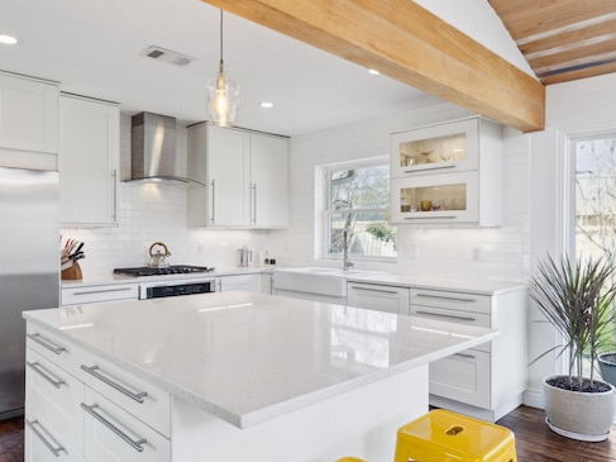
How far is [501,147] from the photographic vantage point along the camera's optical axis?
3.83 metres

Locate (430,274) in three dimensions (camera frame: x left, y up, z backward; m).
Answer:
(-1.08, -0.38, -4.22)

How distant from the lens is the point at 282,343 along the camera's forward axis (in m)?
1.66

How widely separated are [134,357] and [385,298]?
259cm

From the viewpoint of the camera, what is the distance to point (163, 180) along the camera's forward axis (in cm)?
443

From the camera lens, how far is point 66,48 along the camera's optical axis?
9.43 ft

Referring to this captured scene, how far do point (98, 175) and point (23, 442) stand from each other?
2.07 metres

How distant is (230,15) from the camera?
2477mm

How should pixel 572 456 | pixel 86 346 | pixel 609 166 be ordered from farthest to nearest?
1. pixel 609 166
2. pixel 572 456
3. pixel 86 346

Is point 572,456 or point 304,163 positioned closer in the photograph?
point 572,456

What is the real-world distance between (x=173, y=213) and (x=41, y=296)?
181cm

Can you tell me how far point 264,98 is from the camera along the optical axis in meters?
3.96

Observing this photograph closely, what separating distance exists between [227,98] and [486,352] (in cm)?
236

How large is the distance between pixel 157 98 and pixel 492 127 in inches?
107

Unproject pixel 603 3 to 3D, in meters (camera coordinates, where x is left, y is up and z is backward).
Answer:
(-1.67, 1.29, -2.75)

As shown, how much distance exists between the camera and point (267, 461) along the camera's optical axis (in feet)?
4.78

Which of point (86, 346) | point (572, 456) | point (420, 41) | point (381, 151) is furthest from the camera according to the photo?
point (381, 151)

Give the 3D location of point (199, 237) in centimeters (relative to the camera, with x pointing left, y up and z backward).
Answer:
(119, -7, -515)

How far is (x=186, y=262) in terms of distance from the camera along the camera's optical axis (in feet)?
16.4

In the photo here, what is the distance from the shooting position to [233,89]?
2.24 meters

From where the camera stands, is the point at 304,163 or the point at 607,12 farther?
the point at 304,163

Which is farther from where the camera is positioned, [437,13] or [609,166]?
[609,166]

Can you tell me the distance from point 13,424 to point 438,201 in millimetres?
3501
